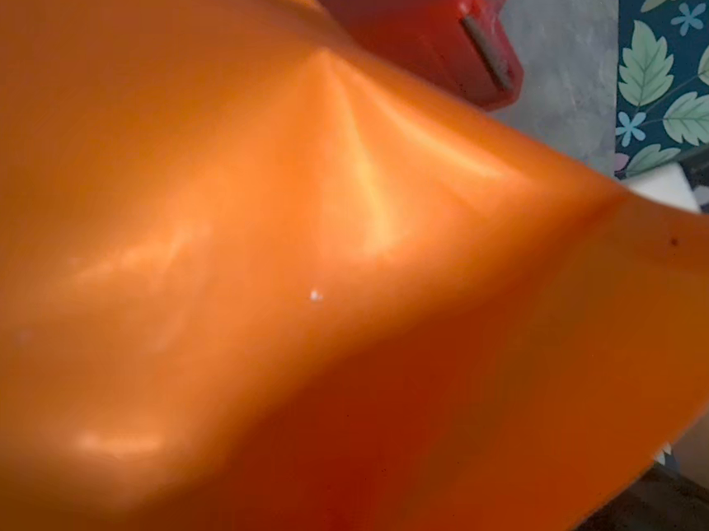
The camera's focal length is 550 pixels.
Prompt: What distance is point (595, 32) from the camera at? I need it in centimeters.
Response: Depth: 48.1 cm.

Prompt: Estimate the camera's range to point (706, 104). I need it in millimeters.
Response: Maybe 549 mm.

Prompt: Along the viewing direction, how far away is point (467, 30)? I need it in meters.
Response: 0.159 m.

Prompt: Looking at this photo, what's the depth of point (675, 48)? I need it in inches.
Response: 22.3 in from the camera.

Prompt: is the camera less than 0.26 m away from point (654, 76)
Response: Nope.

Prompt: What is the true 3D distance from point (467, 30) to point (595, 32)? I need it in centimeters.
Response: It comes to 38.5 cm.

